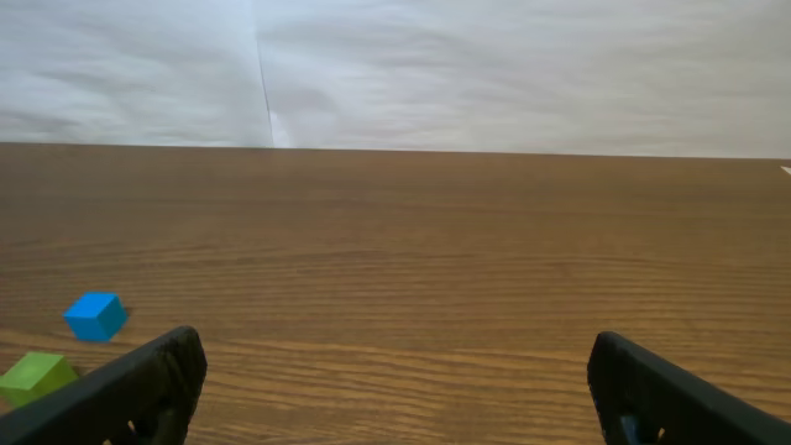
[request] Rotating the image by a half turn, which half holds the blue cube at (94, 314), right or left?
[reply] Right
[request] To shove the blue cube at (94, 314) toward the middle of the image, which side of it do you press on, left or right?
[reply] Left
